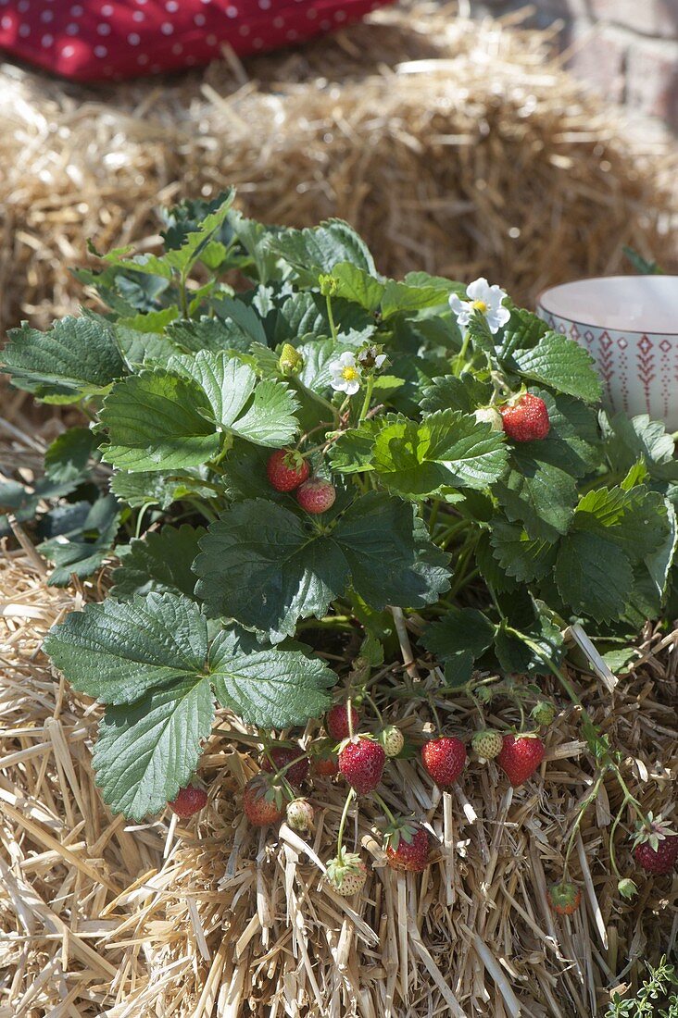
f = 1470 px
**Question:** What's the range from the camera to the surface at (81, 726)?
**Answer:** It's roughly 34.0 in from the lens.

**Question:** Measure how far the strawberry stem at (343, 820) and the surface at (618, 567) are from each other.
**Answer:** It's about 8.0 in.

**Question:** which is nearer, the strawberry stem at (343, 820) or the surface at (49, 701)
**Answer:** The strawberry stem at (343, 820) is closest.

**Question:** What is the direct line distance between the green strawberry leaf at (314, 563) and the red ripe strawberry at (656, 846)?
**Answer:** The distance is about 9.2 in.

